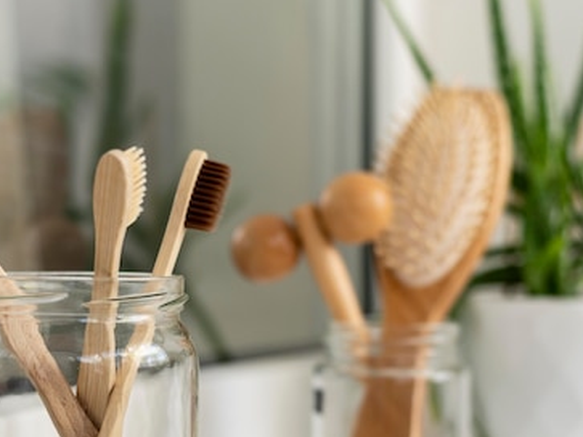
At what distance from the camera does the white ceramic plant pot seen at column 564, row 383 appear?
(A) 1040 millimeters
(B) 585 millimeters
(A) 1040 millimeters
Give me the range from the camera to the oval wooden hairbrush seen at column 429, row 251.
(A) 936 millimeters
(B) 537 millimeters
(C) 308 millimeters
(A) 936 millimeters
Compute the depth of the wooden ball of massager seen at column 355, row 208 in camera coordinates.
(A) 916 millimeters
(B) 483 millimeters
(A) 916 millimeters
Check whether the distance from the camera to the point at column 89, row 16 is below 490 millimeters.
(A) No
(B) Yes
(A) No
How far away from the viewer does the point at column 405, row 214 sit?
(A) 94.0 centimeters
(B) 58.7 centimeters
(A) 94.0 centimeters
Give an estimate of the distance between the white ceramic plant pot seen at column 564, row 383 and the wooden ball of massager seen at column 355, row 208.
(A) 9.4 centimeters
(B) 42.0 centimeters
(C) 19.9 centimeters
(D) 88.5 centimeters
(C) 19.9 centimeters
